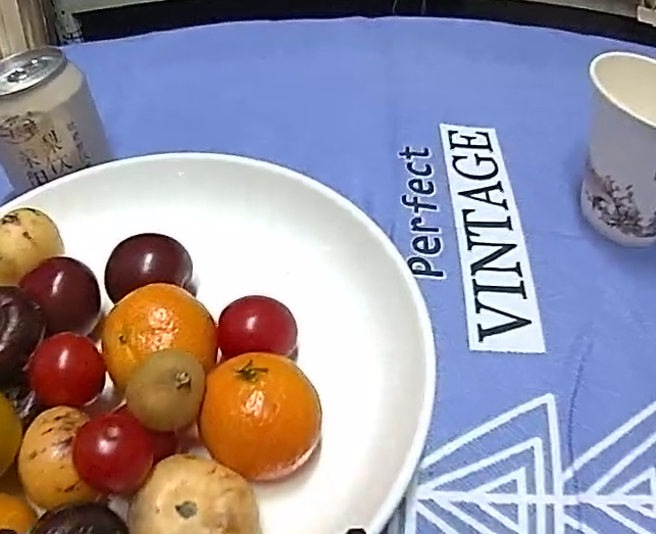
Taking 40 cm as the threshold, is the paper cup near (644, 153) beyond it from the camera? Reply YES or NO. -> NO.
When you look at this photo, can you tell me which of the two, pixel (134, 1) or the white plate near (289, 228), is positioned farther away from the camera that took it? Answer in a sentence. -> Of pixel (134, 1) and the white plate near (289, 228), the one with the larger depth is pixel (134, 1).
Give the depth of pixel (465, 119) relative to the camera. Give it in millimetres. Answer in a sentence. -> Pixel (465, 119) is at a depth of 392 mm.
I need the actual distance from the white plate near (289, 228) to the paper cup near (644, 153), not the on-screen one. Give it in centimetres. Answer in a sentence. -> The distance from the white plate near (289, 228) to the paper cup near (644, 153) is 17.9 cm.
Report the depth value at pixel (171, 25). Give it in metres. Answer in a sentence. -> Pixel (171, 25) appears at a camera distance of 1.267 m.
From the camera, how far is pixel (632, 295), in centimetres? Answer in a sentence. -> Pixel (632, 295) is at a depth of 29.4 cm.
